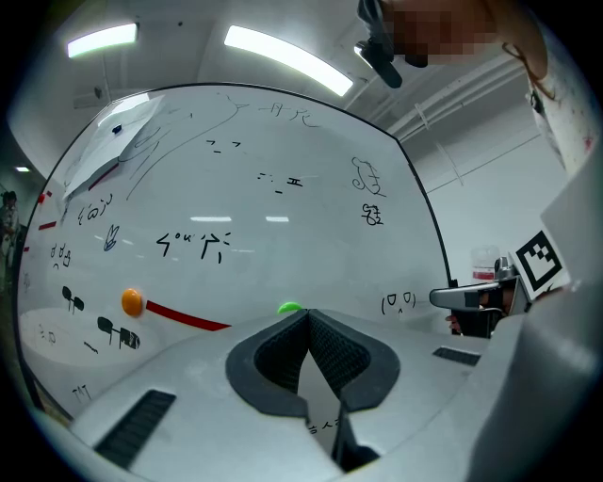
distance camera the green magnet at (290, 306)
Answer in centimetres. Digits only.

15

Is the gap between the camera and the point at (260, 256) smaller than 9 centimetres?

no

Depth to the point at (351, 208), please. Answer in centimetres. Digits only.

23

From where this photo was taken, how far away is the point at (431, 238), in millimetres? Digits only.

296

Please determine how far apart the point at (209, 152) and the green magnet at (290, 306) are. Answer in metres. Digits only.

0.26

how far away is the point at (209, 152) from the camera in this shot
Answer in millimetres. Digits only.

180

